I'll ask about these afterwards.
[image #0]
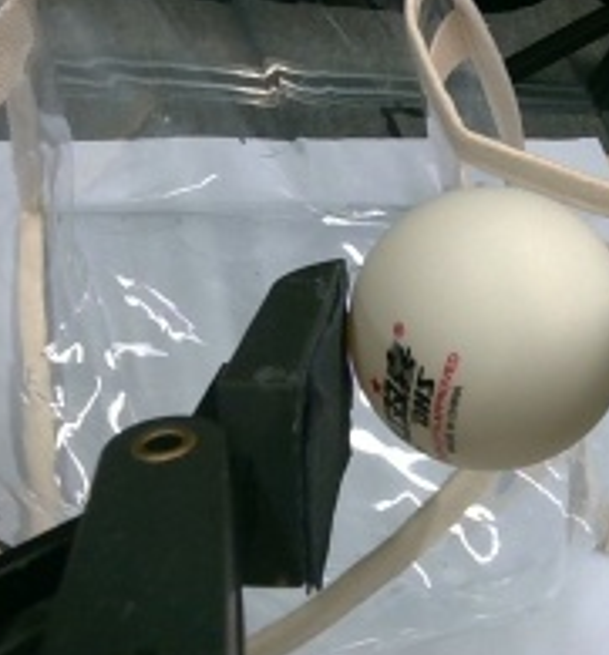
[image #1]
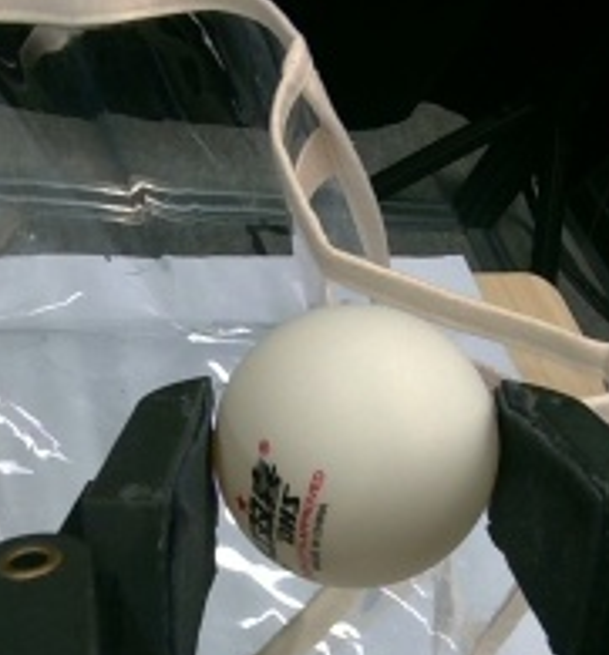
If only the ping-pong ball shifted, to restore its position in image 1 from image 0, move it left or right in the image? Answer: Left
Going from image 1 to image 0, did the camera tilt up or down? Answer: Down
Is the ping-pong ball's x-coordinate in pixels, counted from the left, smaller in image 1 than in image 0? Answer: Yes
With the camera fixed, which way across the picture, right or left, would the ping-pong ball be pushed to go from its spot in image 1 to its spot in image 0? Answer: Right
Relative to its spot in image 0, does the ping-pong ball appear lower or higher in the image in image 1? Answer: Lower
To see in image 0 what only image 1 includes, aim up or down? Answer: Up
